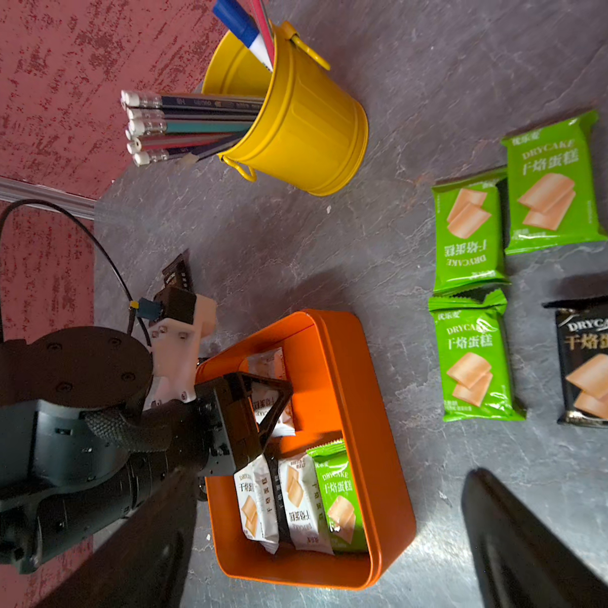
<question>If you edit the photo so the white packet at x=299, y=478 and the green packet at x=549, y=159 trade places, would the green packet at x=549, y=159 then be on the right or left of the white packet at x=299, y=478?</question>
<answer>Left.</answer>
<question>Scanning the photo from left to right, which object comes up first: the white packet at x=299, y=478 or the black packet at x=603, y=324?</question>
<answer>The white packet.</answer>
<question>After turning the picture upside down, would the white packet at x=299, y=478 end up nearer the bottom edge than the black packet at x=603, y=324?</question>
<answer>No.</answer>
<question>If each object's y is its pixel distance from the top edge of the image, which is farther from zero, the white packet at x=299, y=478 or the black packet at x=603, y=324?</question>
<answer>The white packet.</answer>
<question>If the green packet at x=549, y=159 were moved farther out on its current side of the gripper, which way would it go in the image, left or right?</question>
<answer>Right.</answer>
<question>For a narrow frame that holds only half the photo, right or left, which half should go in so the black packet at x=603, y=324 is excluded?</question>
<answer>Left.</answer>
